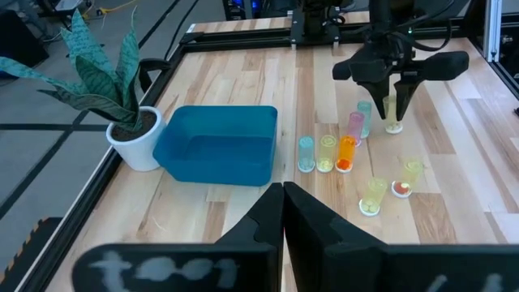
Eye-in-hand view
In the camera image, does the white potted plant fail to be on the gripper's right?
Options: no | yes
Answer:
yes
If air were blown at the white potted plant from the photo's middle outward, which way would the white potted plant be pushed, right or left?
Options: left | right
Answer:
left
